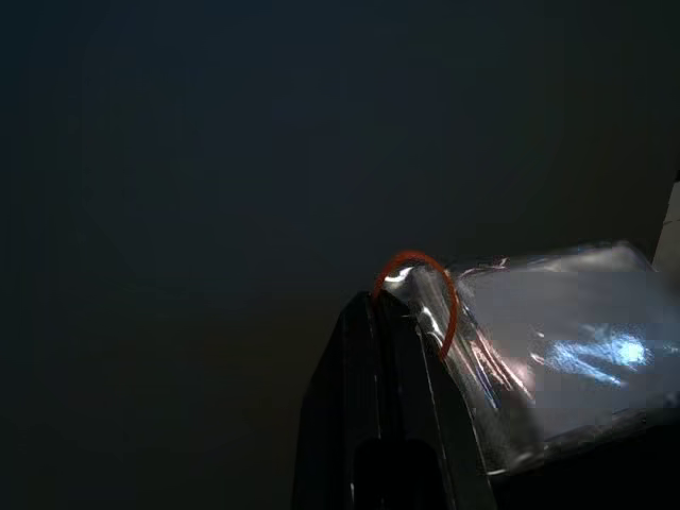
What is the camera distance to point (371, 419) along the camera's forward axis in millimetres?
68

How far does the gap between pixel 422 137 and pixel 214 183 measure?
0.156 meters

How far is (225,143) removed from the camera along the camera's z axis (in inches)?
10.87

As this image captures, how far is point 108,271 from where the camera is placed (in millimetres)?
298

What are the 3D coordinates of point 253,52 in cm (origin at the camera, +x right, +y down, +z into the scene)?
(-5.2, -12.2, 25.2)

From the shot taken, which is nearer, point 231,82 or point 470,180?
point 231,82

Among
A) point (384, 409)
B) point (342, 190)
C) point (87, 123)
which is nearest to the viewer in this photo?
point (384, 409)

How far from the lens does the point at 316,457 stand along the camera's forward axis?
6.7 cm

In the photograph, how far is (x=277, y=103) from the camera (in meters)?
0.273

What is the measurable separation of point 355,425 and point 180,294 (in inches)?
11.32

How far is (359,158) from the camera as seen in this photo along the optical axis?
1.028 feet

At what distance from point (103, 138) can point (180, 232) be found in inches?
3.04

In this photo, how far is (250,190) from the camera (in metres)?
0.300

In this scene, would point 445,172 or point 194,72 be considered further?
point 445,172

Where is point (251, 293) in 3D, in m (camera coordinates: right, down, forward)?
(-0.072, 0.029, 0.347)

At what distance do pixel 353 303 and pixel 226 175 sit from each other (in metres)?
0.215

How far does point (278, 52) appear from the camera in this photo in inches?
10.12
